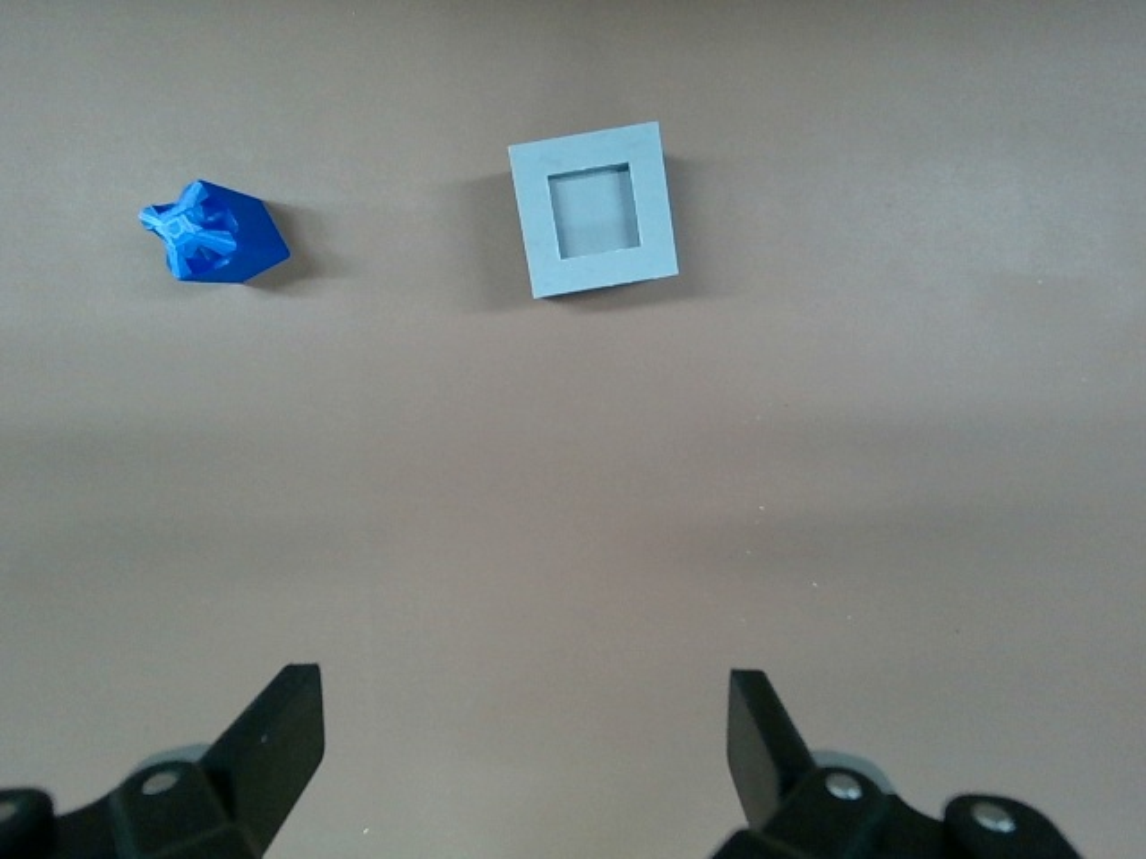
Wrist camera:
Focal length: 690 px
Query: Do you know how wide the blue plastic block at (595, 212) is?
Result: 8.8 centimeters.
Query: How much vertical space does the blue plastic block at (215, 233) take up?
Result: 9.0 centimeters.
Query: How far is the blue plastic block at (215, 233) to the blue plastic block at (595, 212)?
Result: 22.6 centimeters.
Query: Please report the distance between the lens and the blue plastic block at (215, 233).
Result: 40.7 centimeters.
